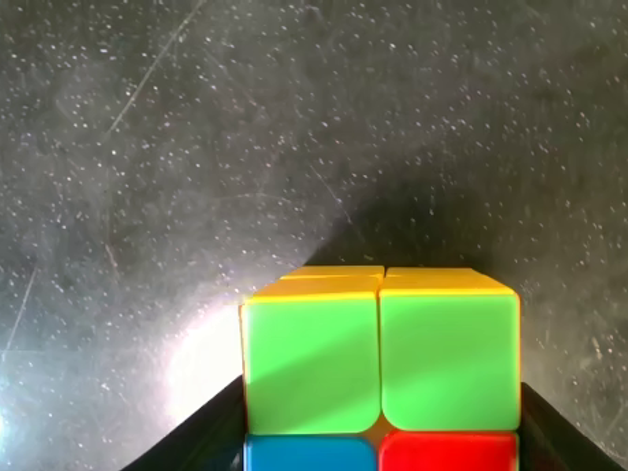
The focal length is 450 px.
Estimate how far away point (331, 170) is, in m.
0.13
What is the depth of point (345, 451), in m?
0.08
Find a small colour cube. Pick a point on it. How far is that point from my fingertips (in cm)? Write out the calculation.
Where the fingertips would meet: at (383, 387), depth ≈ 9.9 cm
Small colour cube: at (292, 463), depth ≈ 8.1 cm
Ahead = object depth − fingertip depth = 8.1 − 9.9 = -1.8 cm
Right of the fingertips ≈ -1.7 cm
Down from the fingertips ≈ 0.8 cm
Straight-line distance = √(ahead² + right² + down²) = √((-1.8)² + (-1.7)² + 0.8²) = 2.6 cm
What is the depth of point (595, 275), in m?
0.13
